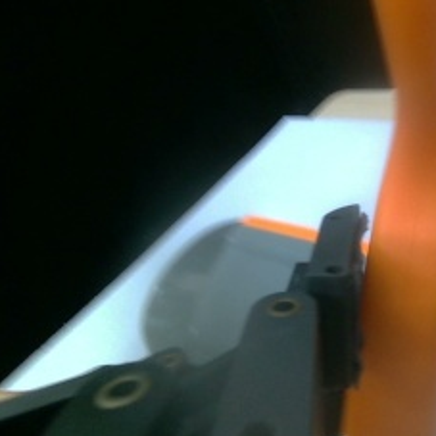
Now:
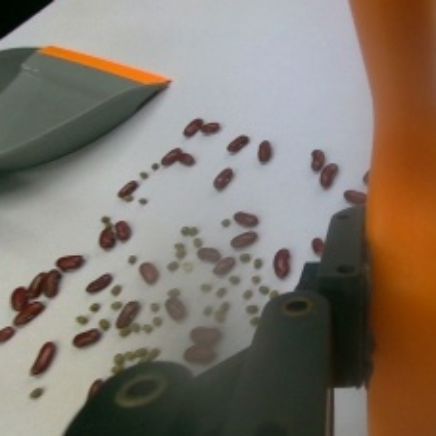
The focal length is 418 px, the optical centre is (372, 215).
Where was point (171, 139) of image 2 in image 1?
hidden
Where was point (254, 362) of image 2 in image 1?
on the gripper
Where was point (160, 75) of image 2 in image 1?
hidden
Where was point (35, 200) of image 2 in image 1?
hidden
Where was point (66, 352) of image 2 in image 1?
out of view
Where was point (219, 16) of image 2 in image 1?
hidden
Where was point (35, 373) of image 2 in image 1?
out of view
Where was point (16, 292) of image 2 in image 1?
out of view
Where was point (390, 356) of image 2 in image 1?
moved
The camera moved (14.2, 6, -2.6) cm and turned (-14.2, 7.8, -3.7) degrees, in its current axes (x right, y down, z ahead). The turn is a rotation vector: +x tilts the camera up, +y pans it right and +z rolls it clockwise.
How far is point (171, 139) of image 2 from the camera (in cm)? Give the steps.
Match in image 1: hidden, so can't triangulate
Estimated depth ≈ 29.9 cm
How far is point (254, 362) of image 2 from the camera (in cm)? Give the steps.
Match in image 1: it moves with the camera, so can't triangulate
Estimated depth ≈ 5.8 cm
